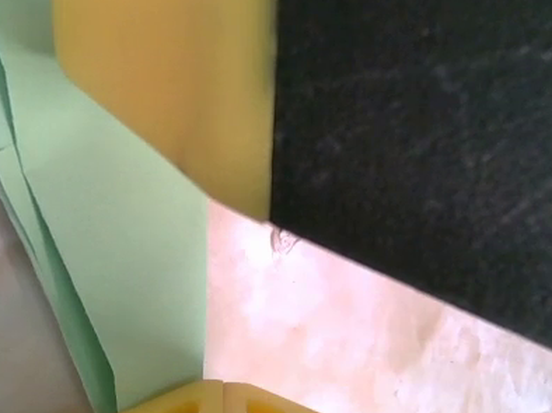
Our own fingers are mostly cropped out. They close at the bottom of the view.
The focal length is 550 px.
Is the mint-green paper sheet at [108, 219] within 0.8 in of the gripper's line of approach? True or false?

false

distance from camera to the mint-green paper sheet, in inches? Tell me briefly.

3.3 in, roughly.

